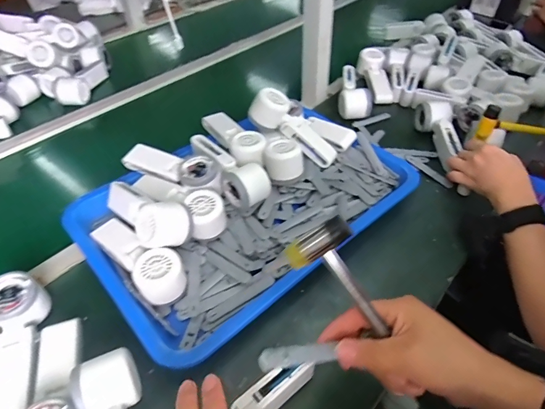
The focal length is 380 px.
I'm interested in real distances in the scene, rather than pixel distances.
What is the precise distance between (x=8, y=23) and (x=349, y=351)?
1.112m

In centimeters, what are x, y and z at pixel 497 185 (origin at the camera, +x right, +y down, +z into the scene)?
(31.9, -2.7, 53.4)

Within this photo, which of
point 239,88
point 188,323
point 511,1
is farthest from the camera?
point 239,88

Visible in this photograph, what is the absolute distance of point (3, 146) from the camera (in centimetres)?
78.5

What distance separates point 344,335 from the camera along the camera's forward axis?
0.341 metres

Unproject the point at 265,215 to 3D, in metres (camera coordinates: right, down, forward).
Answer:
(-0.011, 0.017, 0.564)

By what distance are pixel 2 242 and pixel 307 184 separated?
73.5 centimetres

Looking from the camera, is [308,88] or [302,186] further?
[308,88]

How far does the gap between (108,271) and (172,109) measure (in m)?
1.359

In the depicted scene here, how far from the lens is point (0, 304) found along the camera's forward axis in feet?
1.451

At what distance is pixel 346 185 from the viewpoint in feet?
2.000

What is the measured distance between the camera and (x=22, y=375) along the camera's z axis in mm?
408

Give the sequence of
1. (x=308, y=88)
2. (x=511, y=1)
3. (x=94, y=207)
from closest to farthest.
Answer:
(x=94, y=207) < (x=308, y=88) < (x=511, y=1)

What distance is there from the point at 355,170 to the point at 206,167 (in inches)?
9.81

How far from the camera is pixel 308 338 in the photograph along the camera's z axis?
464mm

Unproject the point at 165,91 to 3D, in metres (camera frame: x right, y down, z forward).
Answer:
(-0.464, -0.494, 1.672)

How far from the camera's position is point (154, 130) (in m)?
1.758

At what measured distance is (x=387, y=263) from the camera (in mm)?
545

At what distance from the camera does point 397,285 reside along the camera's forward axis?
1.737 feet

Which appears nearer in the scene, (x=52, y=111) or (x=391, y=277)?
(x=391, y=277)

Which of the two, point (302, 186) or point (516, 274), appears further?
point (302, 186)

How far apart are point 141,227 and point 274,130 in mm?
290

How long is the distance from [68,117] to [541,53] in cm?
112.5
